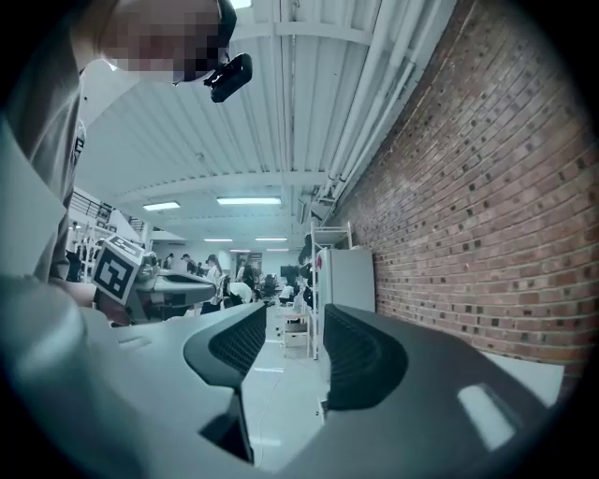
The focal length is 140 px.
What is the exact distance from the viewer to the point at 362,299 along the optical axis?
133.9 centimetres

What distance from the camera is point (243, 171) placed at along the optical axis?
86.54 inches

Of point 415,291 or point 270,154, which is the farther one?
point 270,154

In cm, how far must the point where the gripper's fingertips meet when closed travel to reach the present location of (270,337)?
296.4

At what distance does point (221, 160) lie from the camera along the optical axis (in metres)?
1.903

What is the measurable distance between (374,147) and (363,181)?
19.54 inches

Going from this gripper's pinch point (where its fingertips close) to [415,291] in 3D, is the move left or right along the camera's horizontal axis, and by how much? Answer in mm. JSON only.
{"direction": "right", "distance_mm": 926}

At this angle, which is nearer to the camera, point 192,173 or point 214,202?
point 192,173

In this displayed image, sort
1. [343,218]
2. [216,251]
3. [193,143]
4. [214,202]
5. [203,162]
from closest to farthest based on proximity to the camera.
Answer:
[193,143]
[203,162]
[343,218]
[214,202]
[216,251]

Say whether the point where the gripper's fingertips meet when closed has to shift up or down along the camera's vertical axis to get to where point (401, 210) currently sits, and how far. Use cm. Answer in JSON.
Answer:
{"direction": "up", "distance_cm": 26.4}

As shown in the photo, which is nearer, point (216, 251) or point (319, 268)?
point (319, 268)

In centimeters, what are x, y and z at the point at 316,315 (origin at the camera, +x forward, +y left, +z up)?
(175.7, -25.7, -109.5)

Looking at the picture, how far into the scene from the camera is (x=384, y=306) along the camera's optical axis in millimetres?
1253

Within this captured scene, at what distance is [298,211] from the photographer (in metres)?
3.306

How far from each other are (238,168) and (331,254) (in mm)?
2016

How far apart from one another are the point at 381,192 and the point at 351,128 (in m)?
0.716

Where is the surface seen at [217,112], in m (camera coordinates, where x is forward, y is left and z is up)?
(1.164, 0.903, 1.381)

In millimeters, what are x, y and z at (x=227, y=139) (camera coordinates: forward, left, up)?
(1564, 931, 1272)

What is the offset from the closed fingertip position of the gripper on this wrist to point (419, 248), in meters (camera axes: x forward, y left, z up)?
(0.762, -0.923, -0.047)

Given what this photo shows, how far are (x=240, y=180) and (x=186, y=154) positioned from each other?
0.953m

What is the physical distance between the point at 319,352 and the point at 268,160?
288.8cm

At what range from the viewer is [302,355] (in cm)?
171.7

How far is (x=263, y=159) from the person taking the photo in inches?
78.36

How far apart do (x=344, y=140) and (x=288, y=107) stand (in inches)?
28.03

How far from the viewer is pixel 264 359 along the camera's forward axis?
1.562m

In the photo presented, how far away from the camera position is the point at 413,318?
84.3 centimetres

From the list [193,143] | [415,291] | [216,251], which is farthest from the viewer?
[216,251]
